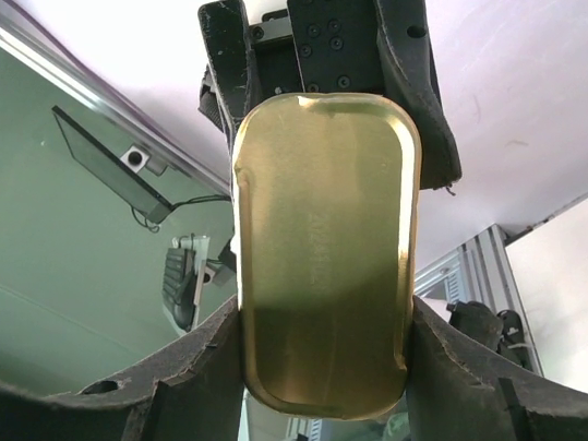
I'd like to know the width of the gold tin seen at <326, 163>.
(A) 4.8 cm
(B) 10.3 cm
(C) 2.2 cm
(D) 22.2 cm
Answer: A
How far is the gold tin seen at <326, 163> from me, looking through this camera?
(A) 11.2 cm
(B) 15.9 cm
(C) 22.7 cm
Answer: A
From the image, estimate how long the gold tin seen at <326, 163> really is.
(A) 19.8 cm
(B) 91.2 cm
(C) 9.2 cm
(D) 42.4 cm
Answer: C
